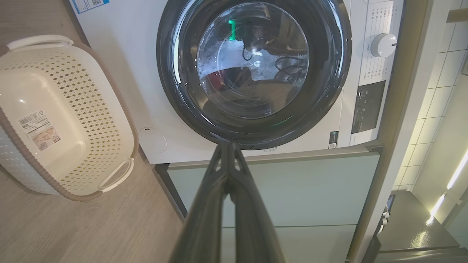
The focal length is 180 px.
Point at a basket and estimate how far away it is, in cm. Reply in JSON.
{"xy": [68, 141], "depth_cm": 44.4}
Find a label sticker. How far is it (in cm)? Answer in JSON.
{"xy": [39, 130], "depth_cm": 38.2}
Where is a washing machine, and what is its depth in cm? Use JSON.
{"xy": [260, 74], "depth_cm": 50.3}
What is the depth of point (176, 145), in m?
0.65
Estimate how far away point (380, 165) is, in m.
0.62
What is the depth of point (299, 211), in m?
0.76
